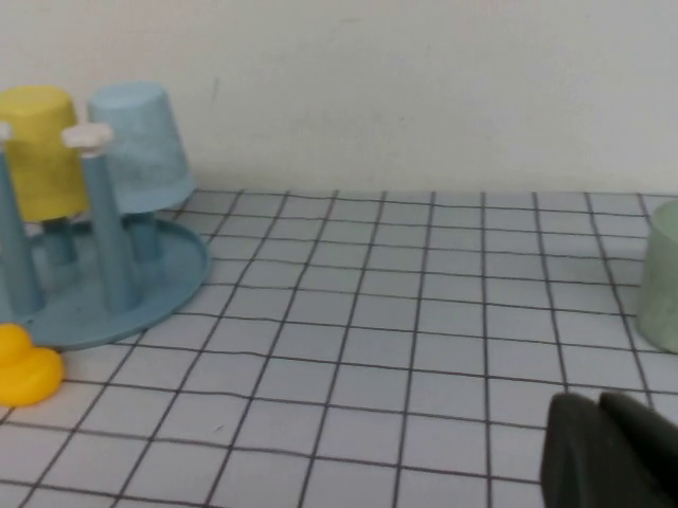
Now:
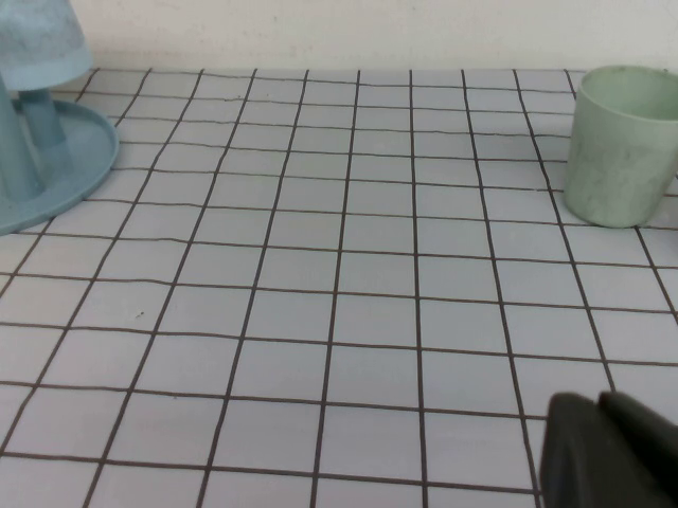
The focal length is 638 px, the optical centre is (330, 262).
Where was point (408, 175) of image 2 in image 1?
[479, 295]
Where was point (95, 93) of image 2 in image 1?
[192, 212]
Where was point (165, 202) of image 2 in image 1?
[248, 317]
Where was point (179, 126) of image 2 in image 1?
[264, 243]
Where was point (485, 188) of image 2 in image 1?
[557, 311]
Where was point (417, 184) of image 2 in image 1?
[488, 305]
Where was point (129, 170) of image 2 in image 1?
[217, 286]
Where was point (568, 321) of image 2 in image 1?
hidden
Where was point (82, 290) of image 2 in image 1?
[167, 401]
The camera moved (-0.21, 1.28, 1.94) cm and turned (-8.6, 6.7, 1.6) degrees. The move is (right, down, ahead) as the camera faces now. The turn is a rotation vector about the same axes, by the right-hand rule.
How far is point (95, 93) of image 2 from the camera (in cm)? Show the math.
In image 1: (192, 212)
Lens distortion: small
Corrected for the turn = (192, 212) rotated by (8.6, -6.7, -1.6) degrees = (104, 115)
Disparity in y = 115 - 93 = 22 px
Pixels from centre = 115 - 262 = -147 px
Depth = (focal length * move down - pixels from centre * move ahead) / disparity = (638 * 1.28 - (-147) * 1.94) / 22 = (816.64 - (-285.18)) / 22 = 1101.82 / 22 = 50.1 cm
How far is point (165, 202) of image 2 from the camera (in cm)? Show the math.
In image 1: (248, 317)
Lens distortion: small
Corrected for the turn = (248, 317) rotated by (8.6, -6.7, -1.6) degrees = (171, 224)
Disparity in y = 224 - 202 = 22 px
Pixels from centre = 224 - 262 = -38 px
Depth = (focal length * move down - pixels from centre * move ahead) / disparity = (638 * 1.28 - (-38) * 1.94) / 22 = (816.64 - (-73.72)) / 22 = 890.36 / 22 = 40.5 cm
